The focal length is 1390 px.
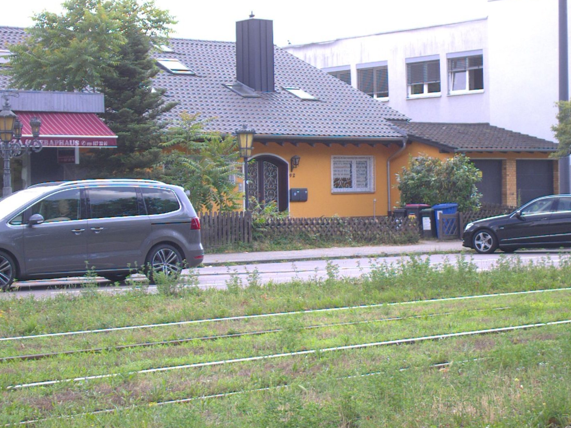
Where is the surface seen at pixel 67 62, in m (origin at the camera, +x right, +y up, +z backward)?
(-5.90, 4.07, -37.56)

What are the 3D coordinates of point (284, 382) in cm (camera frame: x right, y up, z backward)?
(-1, -117, -972)

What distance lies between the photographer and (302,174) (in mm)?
47088

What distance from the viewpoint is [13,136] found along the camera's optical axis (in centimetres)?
3445

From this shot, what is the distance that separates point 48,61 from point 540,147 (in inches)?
757

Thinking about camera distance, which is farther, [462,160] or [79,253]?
[462,160]

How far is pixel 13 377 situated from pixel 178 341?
301 centimetres

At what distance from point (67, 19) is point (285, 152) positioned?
991 cm

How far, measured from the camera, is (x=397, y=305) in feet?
56.4

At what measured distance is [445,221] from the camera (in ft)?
137

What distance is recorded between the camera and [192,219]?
22804mm

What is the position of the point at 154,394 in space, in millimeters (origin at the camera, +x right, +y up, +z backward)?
(-952, -1300, -10080)

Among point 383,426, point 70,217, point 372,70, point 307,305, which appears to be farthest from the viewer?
point 372,70

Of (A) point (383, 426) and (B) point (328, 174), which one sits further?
(B) point (328, 174)

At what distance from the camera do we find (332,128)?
154 ft

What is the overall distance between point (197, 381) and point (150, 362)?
127cm

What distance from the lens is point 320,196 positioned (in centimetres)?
4755

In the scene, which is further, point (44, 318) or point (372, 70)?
point (372, 70)

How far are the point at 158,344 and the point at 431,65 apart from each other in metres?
49.2

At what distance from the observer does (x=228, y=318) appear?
16.1 metres

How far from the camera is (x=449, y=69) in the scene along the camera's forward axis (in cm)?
6071

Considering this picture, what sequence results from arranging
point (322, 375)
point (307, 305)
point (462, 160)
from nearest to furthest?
1. point (322, 375)
2. point (307, 305)
3. point (462, 160)

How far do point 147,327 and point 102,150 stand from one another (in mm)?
22976
